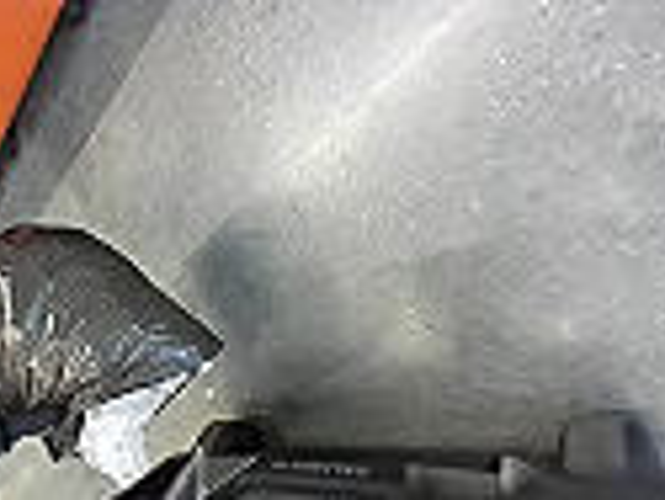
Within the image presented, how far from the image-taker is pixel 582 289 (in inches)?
22.34

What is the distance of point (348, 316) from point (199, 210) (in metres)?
0.332

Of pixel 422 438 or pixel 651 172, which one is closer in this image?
pixel 651 172

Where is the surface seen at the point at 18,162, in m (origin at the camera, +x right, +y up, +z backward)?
(-0.778, 0.219, -1.130)

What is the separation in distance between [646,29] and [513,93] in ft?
0.417

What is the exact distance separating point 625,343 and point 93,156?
3.181 feet

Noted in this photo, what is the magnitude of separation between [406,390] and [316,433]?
7.78 inches

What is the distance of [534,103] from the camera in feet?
1.820

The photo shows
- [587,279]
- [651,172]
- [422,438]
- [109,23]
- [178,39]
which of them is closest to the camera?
[651,172]

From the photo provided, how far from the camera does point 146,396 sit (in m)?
0.568

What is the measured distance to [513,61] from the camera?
557 mm

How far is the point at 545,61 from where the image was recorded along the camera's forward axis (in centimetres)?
54.1

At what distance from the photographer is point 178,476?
9.9 cm

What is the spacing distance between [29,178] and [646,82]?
1218mm

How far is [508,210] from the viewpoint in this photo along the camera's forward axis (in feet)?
1.938

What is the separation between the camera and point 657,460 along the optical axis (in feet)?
1.829

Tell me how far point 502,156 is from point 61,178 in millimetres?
941

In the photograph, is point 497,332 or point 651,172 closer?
point 651,172

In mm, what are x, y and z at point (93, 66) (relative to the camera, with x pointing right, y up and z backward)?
(-475, 366, -917)

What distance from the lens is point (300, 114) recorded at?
705mm

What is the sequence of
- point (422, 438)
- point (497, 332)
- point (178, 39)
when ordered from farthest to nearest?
point (178, 39) → point (422, 438) → point (497, 332)

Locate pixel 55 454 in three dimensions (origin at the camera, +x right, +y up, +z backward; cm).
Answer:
(-34.3, -25.6, -57.0)

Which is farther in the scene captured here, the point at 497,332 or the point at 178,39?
the point at 178,39
